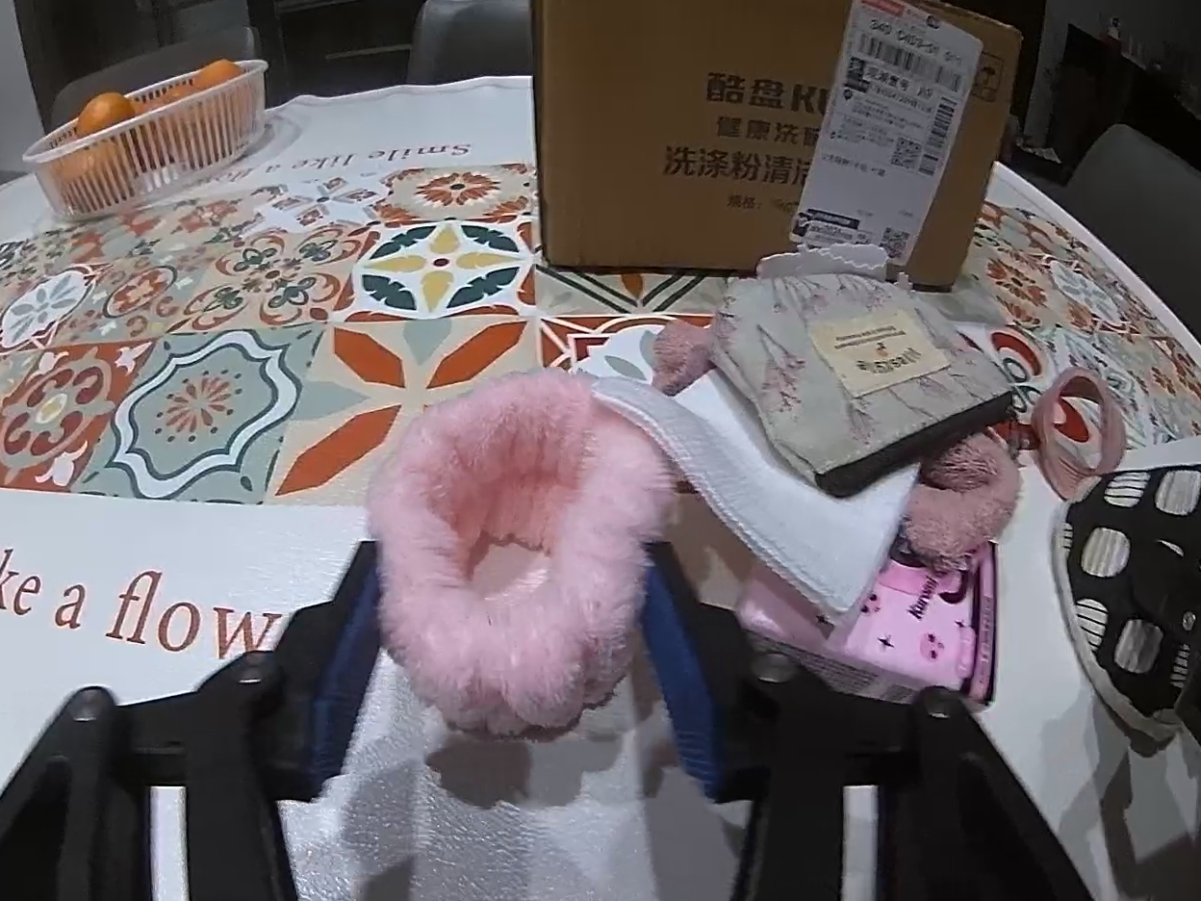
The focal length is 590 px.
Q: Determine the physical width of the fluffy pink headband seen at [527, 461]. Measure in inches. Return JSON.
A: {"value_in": 2.3}
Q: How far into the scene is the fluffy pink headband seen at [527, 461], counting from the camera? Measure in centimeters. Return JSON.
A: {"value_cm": 14.1}
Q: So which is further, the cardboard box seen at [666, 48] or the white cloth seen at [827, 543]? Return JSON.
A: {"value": "cardboard box"}
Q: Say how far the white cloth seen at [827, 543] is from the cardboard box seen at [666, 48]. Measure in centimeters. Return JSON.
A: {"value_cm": 18.7}
